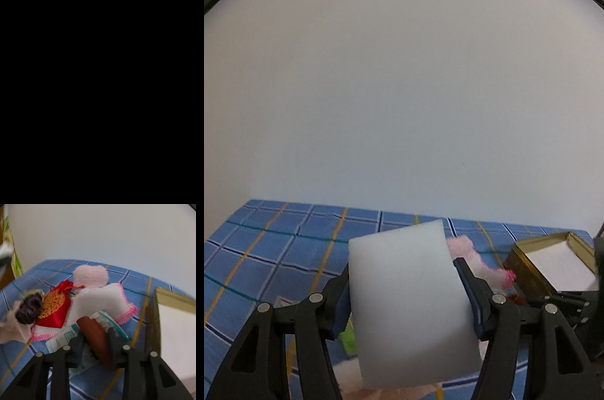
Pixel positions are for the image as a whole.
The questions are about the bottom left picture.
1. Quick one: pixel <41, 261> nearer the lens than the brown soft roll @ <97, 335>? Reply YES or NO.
NO
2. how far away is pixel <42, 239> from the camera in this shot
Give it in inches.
14.7 in
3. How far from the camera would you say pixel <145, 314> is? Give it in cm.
20.4 cm
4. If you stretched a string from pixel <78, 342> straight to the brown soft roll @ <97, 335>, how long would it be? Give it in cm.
2.3 cm
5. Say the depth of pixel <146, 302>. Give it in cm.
23.3 cm
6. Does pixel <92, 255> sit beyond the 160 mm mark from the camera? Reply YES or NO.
YES
